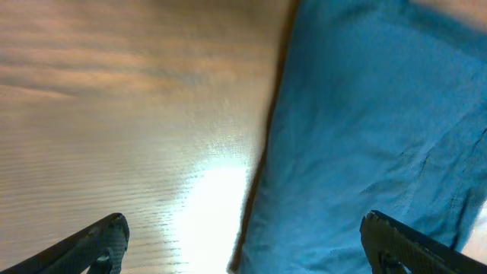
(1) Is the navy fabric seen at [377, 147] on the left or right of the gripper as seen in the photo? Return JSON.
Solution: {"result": "right"}
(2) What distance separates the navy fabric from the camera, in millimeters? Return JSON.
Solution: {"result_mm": 230}
